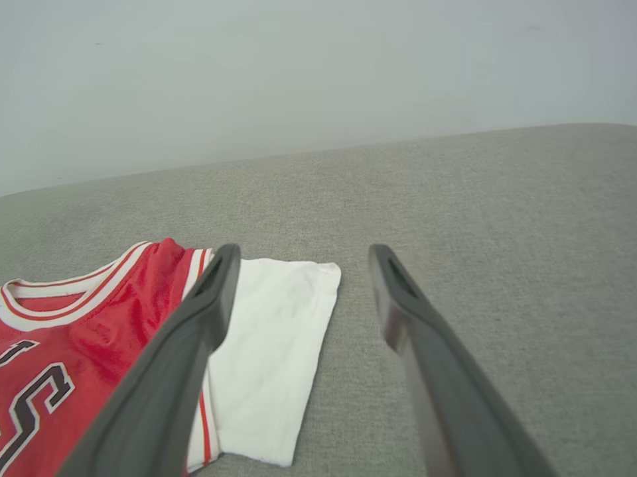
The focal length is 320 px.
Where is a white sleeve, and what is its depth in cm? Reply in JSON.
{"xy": [264, 362], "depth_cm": 21.4}
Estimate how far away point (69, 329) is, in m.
0.243
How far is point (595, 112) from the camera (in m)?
0.502
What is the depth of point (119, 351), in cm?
22.4
